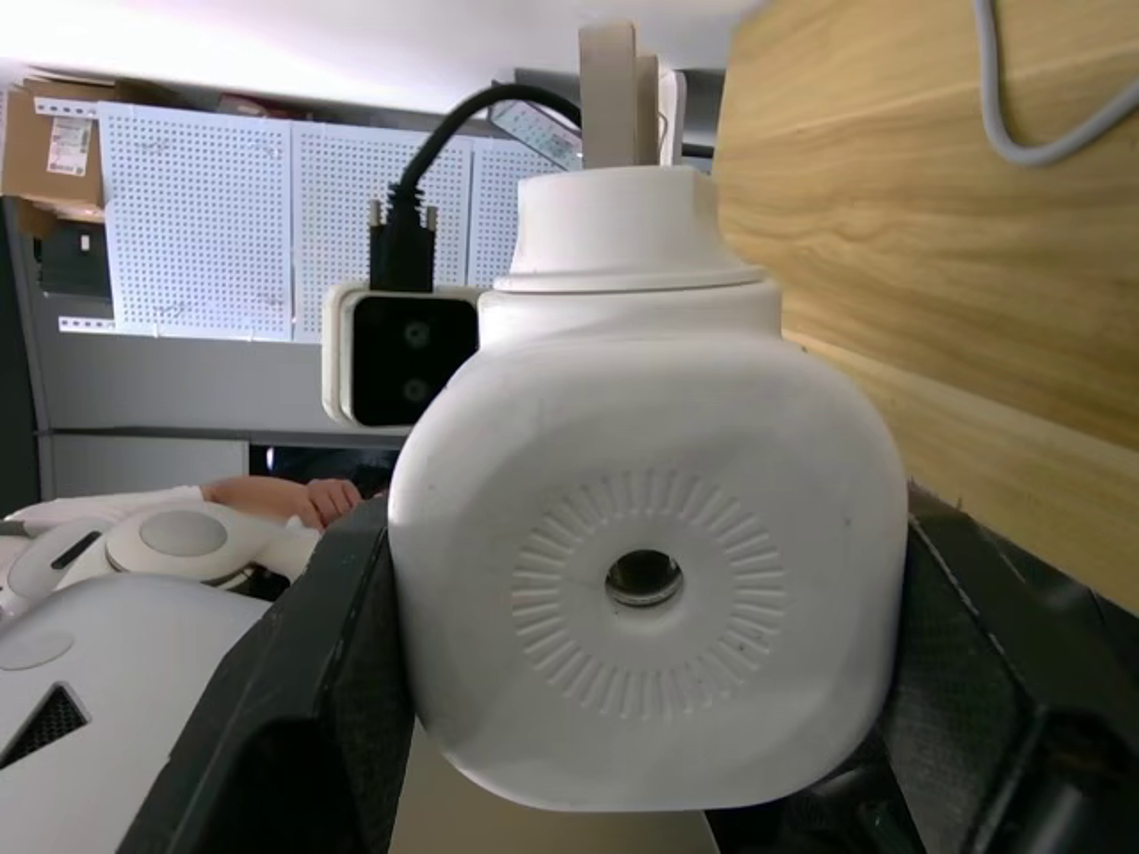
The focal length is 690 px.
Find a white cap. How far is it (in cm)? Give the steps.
Position in the image: (634, 226)
Edge pixels: (625, 167), (630, 290)
Size in the image = √((630 - 625)² + (290 - 167)²) = 123 px
Actual size ≈ 1.3 cm
Depth = focal length × actual size / size in the image = 690 × 1.3 / 123 = 7.3 cm
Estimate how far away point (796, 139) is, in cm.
52.5
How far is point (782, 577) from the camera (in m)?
0.075
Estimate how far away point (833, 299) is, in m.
0.464
